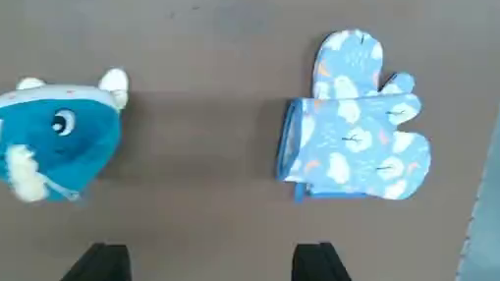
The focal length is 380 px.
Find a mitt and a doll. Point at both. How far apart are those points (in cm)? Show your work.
Mitt: at (354, 123), depth: about 56.4 cm
Doll: at (47, 138), depth: about 33.8 cm
Difference in the image plane: about 34.2 cm
Depth difference = 56.4 - 33.8 = 22.6 cm
Straight-line distance = sqrt(difference in the image plane^2 + depth difference^2) = sqrt(34.2^2 + 22.6^2) = 41.0 cm
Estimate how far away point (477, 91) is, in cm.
64.7
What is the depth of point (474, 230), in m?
1.744
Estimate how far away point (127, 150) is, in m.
0.541
